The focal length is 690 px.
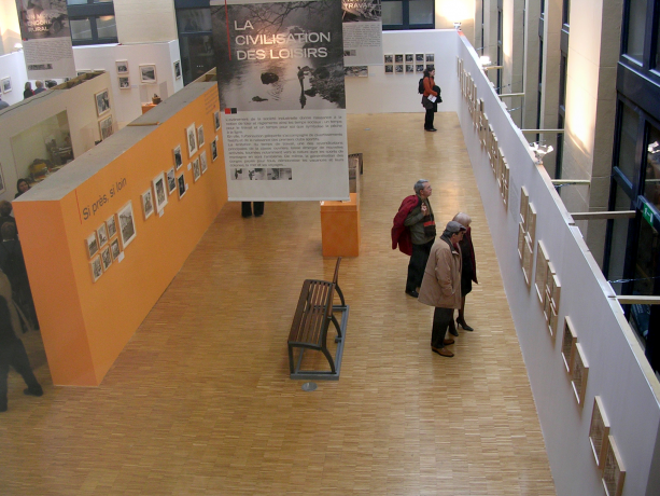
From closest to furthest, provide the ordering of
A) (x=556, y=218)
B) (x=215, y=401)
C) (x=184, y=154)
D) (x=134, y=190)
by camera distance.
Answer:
(x=556, y=218), (x=215, y=401), (x=134, y=190), (x=184, y=154)

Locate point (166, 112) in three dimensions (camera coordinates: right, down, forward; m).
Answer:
(-2.62, -2.16, 11.08)

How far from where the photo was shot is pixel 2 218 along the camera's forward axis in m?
8.95

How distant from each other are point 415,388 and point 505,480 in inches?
64.7

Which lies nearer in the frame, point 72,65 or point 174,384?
point 174,384

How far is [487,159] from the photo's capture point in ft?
40.2

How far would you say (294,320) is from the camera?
798 cm

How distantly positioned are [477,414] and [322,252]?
15.3 feet

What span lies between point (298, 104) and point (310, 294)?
3000 mm

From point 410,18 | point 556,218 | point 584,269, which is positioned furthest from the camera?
point 410,18

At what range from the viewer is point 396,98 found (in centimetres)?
2138

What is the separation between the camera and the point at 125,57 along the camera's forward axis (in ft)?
71.2

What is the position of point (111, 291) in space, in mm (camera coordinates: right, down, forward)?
(-2675, 534, 8469)

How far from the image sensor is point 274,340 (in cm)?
882

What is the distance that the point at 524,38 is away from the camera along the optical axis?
12.7 m

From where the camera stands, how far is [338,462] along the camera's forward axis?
6.59 metres

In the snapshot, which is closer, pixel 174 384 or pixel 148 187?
pixel 174 384

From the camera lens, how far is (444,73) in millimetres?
20891

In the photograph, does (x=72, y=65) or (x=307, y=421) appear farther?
(x=72, y=65)

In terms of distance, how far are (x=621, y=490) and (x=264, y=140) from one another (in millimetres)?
4335

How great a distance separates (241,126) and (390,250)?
16.3ft

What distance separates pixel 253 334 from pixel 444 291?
2.64m

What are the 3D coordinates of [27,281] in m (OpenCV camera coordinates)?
(-3.82, 0.43, 8.74)
